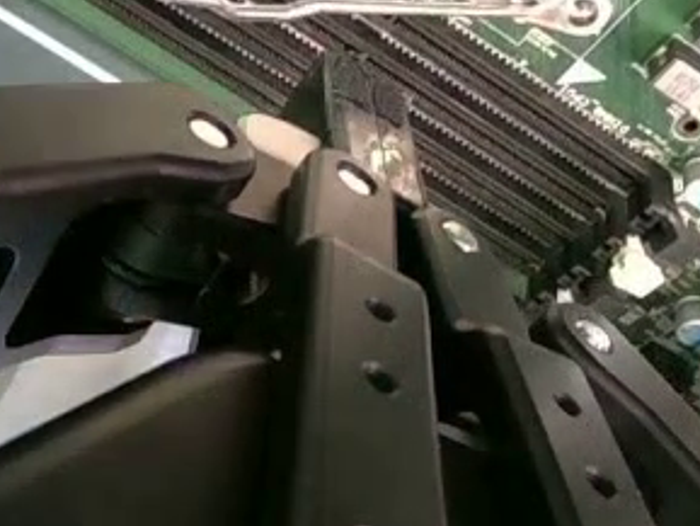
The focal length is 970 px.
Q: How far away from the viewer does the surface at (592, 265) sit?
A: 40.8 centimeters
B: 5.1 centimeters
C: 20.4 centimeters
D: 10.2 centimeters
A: C: 20.4 centimeters
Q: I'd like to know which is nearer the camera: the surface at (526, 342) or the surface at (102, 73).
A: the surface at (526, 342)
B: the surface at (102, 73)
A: A: the surface at (526, 342)
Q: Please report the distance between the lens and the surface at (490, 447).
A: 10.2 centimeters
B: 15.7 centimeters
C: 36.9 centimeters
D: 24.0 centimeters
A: A: 10.2 centimeters
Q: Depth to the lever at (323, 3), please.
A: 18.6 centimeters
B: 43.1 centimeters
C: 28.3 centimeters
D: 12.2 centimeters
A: A: 18.6 centimeters
